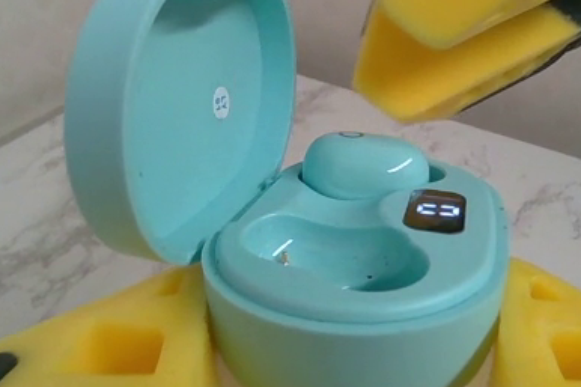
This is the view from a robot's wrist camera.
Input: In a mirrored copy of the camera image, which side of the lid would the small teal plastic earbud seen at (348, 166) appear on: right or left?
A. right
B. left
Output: B
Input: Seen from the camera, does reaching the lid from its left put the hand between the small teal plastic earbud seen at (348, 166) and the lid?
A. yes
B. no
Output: B
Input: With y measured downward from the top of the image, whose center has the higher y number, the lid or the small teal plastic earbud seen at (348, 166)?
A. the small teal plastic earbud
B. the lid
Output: A
